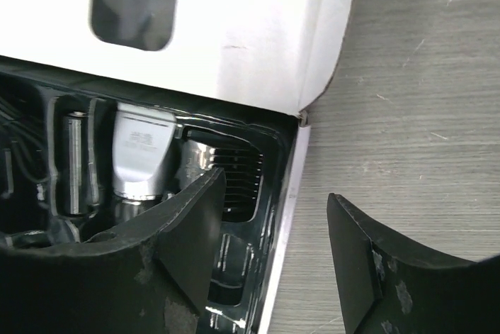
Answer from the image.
- L/R of the lid near [242, 48] w.r.t. gripper: Left.
- depth at the lid near [242, 48]: 6 in.
- the box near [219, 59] lateral offset relative to the gripper: Left 1 in.
- fingertips to the box along approach axis: 2 in.
